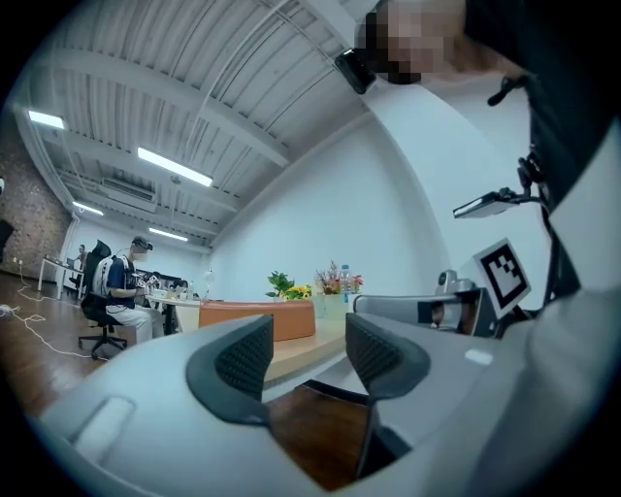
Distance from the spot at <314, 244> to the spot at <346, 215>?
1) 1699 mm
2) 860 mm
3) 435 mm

3

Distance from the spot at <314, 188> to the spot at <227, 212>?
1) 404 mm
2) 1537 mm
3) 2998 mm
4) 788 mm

3

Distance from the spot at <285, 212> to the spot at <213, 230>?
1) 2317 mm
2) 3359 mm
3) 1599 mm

2

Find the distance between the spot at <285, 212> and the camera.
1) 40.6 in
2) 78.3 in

2

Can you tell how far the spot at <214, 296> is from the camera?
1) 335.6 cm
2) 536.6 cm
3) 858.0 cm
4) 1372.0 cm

1

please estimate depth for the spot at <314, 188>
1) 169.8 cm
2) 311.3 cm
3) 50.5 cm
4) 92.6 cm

1

